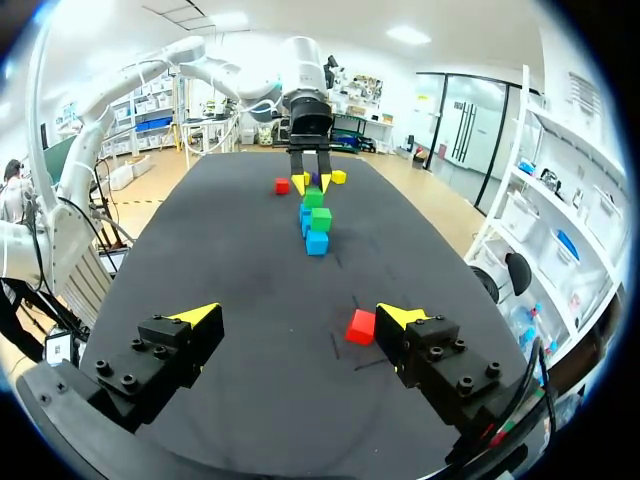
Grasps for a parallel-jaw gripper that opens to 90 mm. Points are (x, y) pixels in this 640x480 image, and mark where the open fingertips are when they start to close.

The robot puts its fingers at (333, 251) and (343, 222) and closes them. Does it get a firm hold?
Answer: No

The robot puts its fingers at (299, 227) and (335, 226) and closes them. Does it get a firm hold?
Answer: Yes

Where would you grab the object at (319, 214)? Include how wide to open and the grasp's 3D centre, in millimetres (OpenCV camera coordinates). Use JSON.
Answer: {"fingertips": [[301, 231], [334, 233]], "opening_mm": 56, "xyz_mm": [20, -2, 353]}

